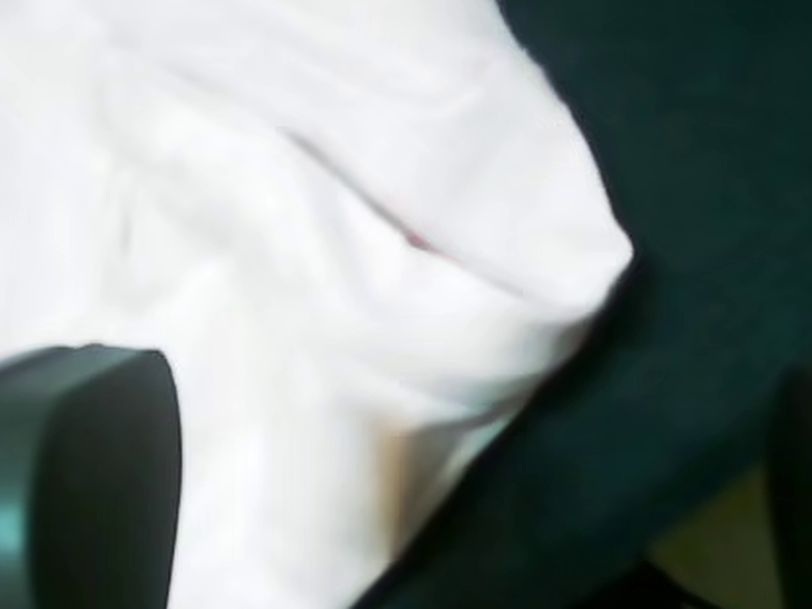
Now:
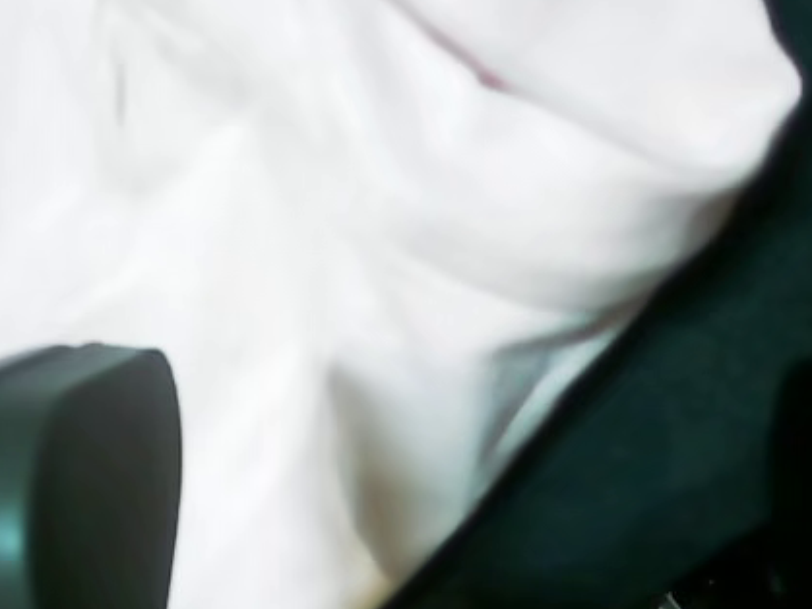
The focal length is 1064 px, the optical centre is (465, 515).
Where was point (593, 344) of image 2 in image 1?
[490, 429]
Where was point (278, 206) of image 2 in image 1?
[251, 323]
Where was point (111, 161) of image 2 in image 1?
[115, 285]
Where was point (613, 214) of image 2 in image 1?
[502, 336]
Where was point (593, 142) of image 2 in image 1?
[488, 287]
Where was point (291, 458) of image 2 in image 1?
[253, 518]
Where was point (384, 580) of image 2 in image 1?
out of view
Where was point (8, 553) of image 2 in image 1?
on the gripper
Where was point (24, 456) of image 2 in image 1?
on the gripper
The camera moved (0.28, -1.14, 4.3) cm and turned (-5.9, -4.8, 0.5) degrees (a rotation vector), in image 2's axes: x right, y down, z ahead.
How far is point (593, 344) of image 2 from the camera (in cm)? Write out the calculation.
Same point in image 1: (490, 429)
Lens distortion: small
Without the rotation = (490, 429) rotated by (5.9, 4.8, -0.5) degrees = (579, 316)
Parallax in y = 316 - 344 = -28 px
Pixels from centre = 316 - 515 = -199 px
Depth = (focal length * move down - pixels from centre * move ahead) / parallax = (1064 * (-1.14) - (-199) * 4.3) / (-28) = (-1212.96 - (-855.7)) / (-28) = -357.26 / (-28) = 12.8 cm
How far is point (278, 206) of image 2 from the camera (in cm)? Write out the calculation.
Same point in image 1: (251, 323)
Lens distortion: small
Without the rotation = (251, 323) rotated by (5.9, 4.8, -0.5) degrees = (336, 212)
Parallax in x = 336 - 278 = 58 px
Pixels from centre = 336 - 465 = -129 px
Depth = (focal length * move right - pixels from centre * move ahead) / parallax = (1064 * 0.28 - (-129) * 4.3) / 58 = (297.92 - (-554.7)) / 58 = 852.62 / 58 = 14.7 cm
